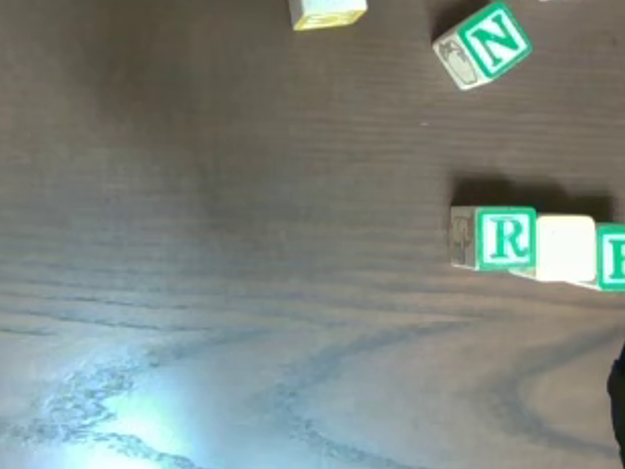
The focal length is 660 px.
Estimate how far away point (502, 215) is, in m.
0.300
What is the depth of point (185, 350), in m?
0.303
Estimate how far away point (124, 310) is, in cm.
29.9
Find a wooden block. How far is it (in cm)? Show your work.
Pixel: (480, 49)
Endpoints: (447, 71), (518, 24)
Size in pixels = √((518 − 447)² + (71 − 24)²) = 85 px
True size ≈ 3.9 cm
Depth = focal length × true size ÷ size in pixels = 660 × 3.9 ÷ 85 = 30.3 cm
